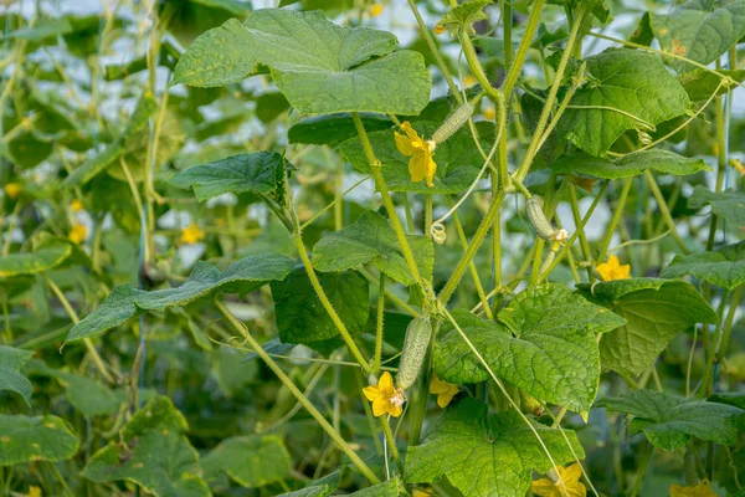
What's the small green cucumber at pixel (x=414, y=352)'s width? 0.6 in
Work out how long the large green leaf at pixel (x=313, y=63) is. 6.2 in
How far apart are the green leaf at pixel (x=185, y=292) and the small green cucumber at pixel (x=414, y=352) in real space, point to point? 7.1 in
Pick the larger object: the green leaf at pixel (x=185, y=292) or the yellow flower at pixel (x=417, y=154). The green leaf
